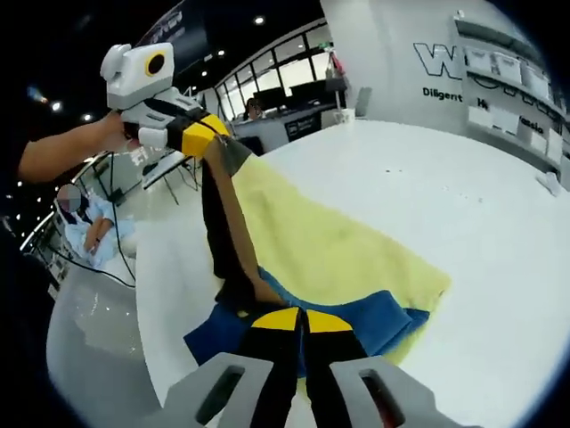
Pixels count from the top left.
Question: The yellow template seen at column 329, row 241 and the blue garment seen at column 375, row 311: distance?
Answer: 12.0 cm or so.

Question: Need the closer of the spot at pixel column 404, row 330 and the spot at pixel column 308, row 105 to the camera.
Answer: It looks like the spot at pixel column 404, row 330 is nearer.

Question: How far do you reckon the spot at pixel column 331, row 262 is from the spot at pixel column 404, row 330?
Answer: Looks like 12.1 cm.

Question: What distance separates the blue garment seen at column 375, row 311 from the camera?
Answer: I'd estimate 15.1 cm.

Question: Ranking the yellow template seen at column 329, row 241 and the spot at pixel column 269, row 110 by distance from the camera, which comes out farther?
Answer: That's the spot at pixel column 269, row 110.

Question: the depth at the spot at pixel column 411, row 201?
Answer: Maybe 29.0 cm.

